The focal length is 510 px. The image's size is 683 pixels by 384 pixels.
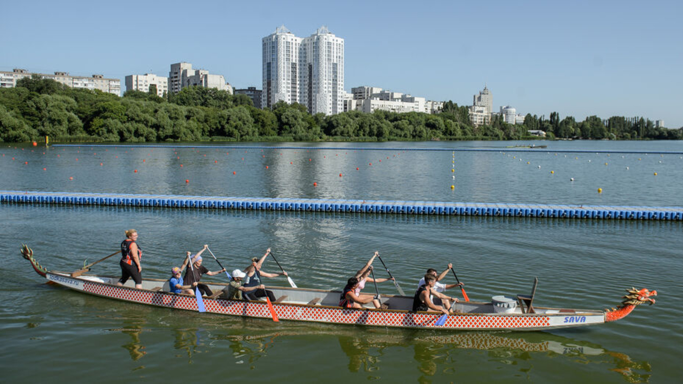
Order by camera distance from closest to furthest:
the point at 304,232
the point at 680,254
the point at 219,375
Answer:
the point at 219,375 → the point at 680,254 → the point at 304,232

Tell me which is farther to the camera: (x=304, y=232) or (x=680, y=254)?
(x=304, y=232)

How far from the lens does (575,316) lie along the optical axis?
11758 mm

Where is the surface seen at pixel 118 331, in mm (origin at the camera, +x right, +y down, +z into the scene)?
(-5485, 3426, 12539)

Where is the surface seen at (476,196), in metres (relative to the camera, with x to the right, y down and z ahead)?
(9.08, 0.29, 34.25)

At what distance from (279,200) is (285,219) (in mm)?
3250

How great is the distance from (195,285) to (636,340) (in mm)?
10887

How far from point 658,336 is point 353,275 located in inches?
333

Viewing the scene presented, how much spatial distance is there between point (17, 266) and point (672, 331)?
19578mm

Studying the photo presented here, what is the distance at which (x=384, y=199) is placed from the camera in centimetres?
3216

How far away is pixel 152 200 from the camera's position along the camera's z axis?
2944 centimetres

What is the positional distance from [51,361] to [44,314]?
2.96 metres

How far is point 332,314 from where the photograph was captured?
12594 millimetres

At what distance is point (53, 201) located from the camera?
98.8 ft

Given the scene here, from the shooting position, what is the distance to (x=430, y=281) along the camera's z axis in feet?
39.8

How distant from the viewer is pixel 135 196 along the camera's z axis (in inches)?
1197

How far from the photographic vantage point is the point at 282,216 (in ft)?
88.4

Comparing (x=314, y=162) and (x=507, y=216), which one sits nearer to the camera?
(x=507, y=216)

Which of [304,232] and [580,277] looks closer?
[580,277]

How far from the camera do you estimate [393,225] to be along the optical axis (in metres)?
24.4

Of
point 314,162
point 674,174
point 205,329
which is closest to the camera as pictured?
point 205,329

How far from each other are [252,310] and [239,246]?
736 centimetres

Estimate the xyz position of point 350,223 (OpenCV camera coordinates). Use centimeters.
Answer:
(44, 156, 2488)
